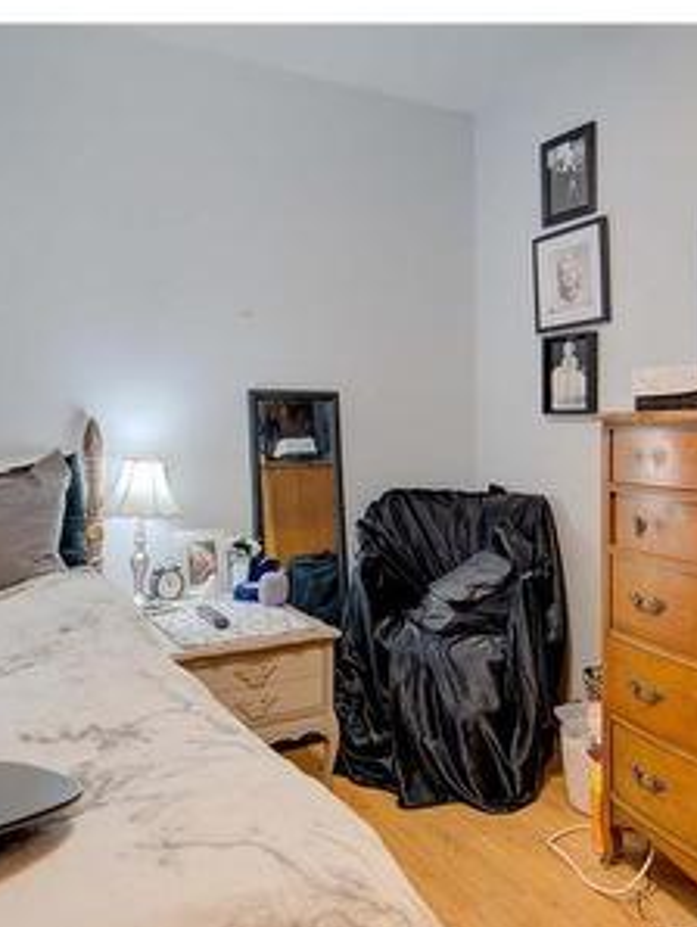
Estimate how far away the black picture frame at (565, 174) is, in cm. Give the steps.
Endpoints: (567, 130), (567, 222)
Actual size ≈ 31.5 cm
Size in pixels = 222 − 130 = 92 px
Focal length ≈ 800 px
Distance from the camera = focal length × actual size / size in pixels = 800 × 31.5 / 92 = 273.9 cm
